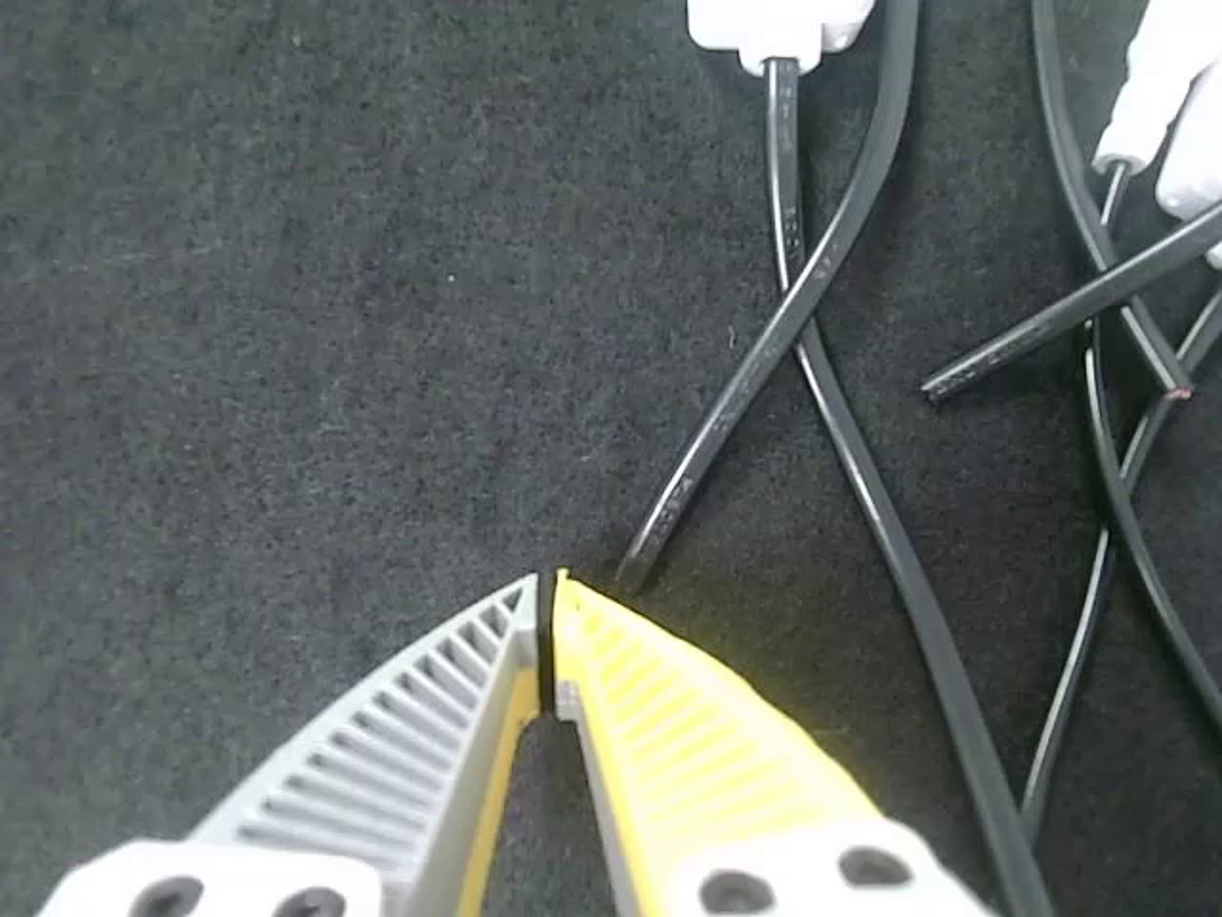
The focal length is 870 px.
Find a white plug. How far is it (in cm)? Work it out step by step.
Position in the image: (829, 33)
Edges: (694, 38), (854, 38)
Size in pixels = 854 - 694 = 160 px
Physical size ~ 2.5 cm
Distance = focal length * physical size / size in pixels = 870 * 2.5 / 160 = 13.6 cm
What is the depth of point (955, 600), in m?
0.135
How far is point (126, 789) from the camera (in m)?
0.137
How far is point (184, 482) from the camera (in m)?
0.141
